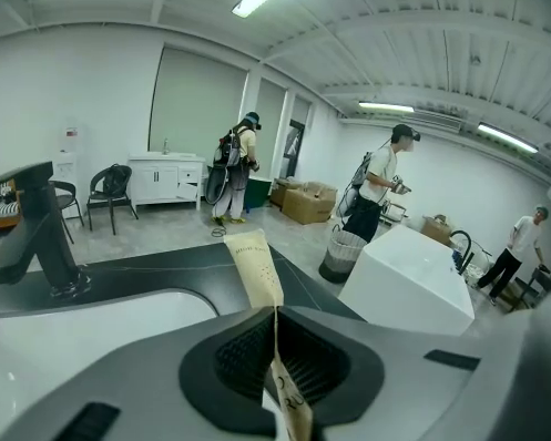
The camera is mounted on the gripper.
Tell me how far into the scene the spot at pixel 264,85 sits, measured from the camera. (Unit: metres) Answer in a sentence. The z-distance from the camera to the spot at pixel 264,85 is 2.88m.
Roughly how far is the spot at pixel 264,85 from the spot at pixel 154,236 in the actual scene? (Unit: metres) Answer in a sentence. The real-world distance between the spot at pixel 264,85 and the spot at pixel 154,236 is approximately 3.36m.
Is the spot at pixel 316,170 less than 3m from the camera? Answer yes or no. no
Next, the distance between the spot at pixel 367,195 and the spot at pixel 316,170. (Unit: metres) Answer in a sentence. The vector from the spot at pixel 367,195 to the spot at pixel 316,170 has a length of 3.33m.
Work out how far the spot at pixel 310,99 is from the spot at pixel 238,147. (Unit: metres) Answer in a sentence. The spot at pixel 238,147 lies at a distance from the spot at pixel 310,99 of about 3.10m.
